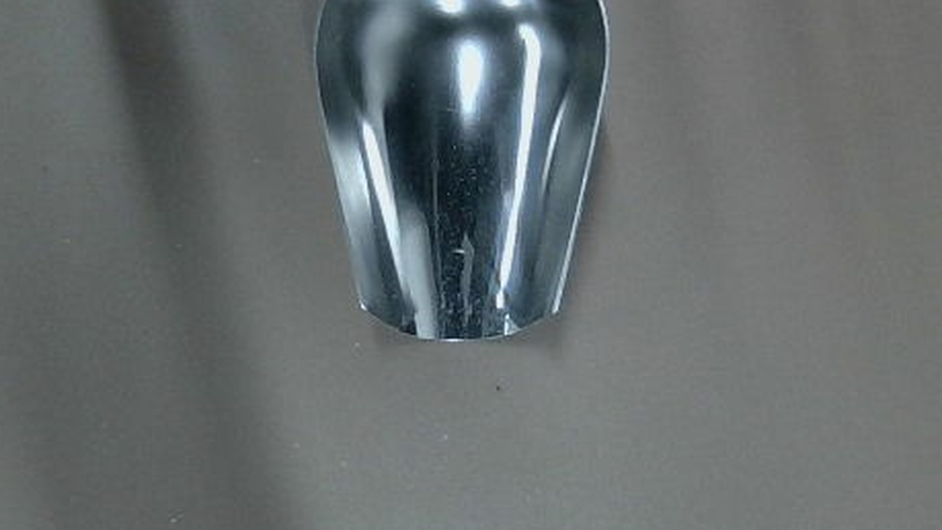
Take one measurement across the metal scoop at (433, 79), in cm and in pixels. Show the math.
Real span ≈ 9.5 cm
Edges: (319, 79), (606, 79)
Span in the image = 606 − 319 = 287 px
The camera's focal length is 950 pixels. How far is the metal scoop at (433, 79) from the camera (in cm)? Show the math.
Distance from the camera = focal length × real span / span in the image = 950 × 9.5 / 287 = 31.4 cm
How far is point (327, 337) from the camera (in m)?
0.35
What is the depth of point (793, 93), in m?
0.35
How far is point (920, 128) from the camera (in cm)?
35.1
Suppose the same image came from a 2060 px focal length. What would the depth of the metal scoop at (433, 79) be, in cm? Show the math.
Distance from the camera = focal length × real span / span in the image = 2060 × 9.5 / 287 = 68.2 cm
